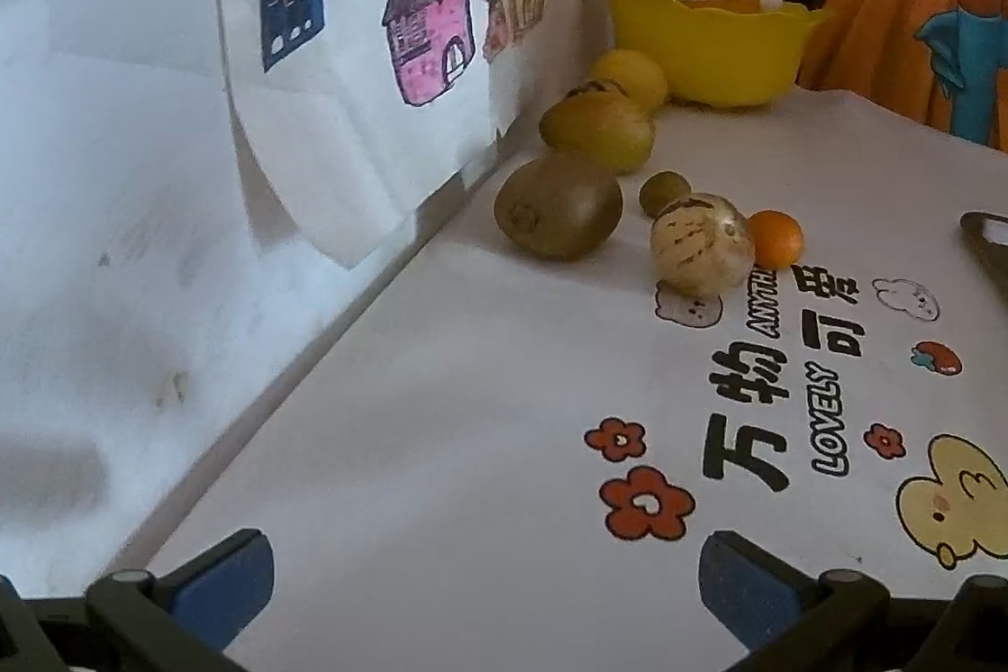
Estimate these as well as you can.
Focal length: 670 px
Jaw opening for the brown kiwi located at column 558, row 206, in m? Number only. 0.054
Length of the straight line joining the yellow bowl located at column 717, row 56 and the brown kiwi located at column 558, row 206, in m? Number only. 0.292
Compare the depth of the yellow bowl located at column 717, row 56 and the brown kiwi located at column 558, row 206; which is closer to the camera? brown kiwi
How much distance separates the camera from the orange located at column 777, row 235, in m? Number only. 0.309
